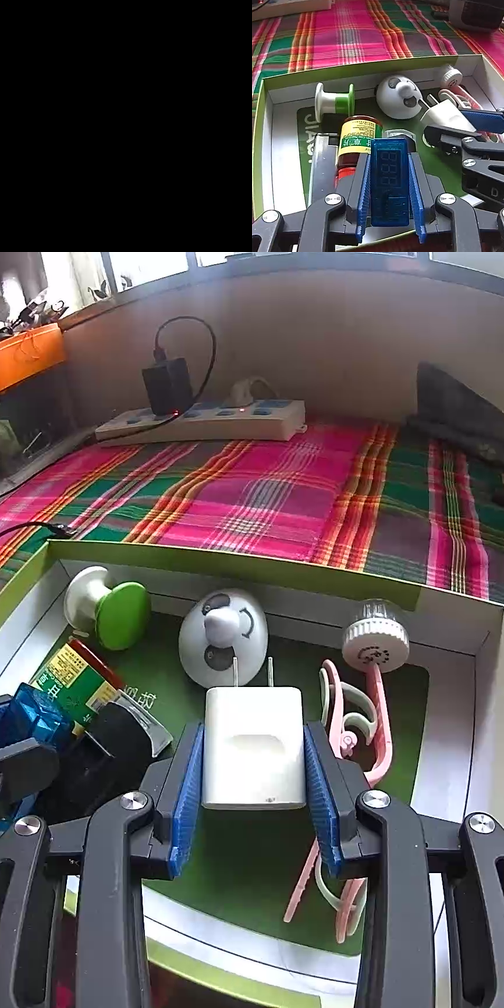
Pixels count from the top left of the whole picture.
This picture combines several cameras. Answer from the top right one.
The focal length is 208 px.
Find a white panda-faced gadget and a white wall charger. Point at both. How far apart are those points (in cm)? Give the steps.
White panda-faced gadget: pixel (400, 97), depth ≈ 18.6 cm
White wall charger: pixel (447, 118), depth ≈ 17.0 cm
Offset across the image ≈ 4.3 cm
Depth offset = 18.6 − 17.0 = 1.6 cm
Total distance = √(offset across the image² + depth offset²) = √(4.3² + 1.6²) = 4.6 cm
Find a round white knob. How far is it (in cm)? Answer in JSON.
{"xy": [450, 75], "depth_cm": 20.5}
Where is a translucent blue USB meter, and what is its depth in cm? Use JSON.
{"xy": [390, 180], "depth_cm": 11.1}
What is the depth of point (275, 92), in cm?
17.6
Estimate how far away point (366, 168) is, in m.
0.103
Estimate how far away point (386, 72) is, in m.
0.202
